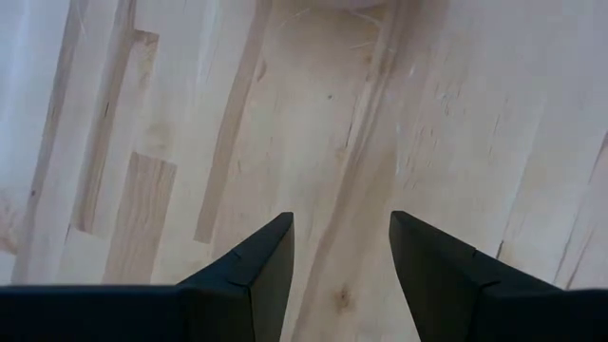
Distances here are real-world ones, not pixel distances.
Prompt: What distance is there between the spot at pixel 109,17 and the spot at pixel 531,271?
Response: Approx. 39.8 centimetres.

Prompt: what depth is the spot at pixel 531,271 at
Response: Approx. 23.0 centimetres.

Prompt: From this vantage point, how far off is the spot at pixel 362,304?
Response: Approx. 24.7 centimetres.

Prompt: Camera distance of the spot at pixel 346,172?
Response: Approx. 24.3 centimetres.

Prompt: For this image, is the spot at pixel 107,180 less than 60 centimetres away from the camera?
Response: Yes.

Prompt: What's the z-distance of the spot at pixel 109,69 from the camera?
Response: Approx. 26.3 centimetres.

